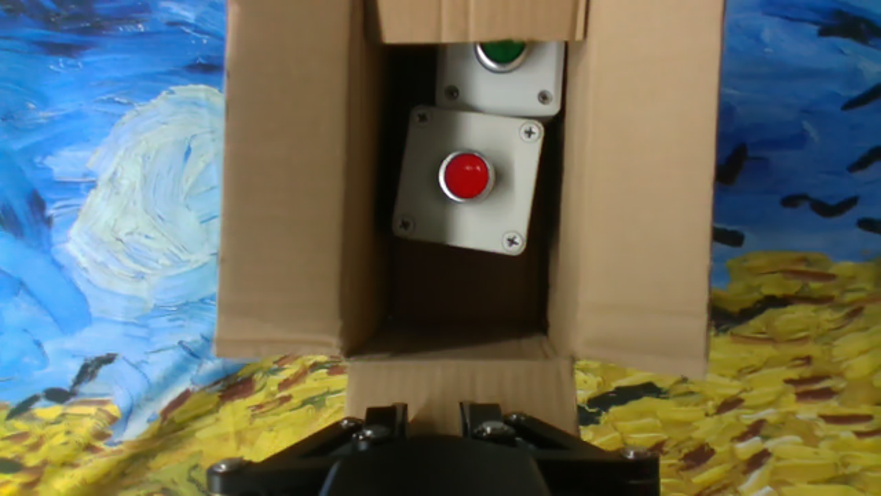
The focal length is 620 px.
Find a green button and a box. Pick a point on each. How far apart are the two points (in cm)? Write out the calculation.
Green button: at (503, 53), depth ≈ 32.9 cm
Box: at (457, 324), depth ≈ 39.7 cm
Gap across the image ≈ 15.4 cm
Depth gap = 39.7 - 32.9 = 6.8 cm
Total distance = sqrt(gap across the image^2 + depth gap^2) = sqrt(15.4^2 + 6.8^2) = 16.8 cm
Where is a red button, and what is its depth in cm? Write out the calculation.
Position in the image: (465, 172)
Edges: (439, 179), (490, 173)
Apparent span = sqrt((490 - 439)^2 + (179 - 173)^2) = 51 px
True span ≈ 2.6 cm
Distance = focal length * true span / apparent span = 620 * 2.6 / 51 = 31.6 cm
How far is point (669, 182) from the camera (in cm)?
25.6
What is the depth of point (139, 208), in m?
0.437
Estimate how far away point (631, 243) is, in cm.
26.5
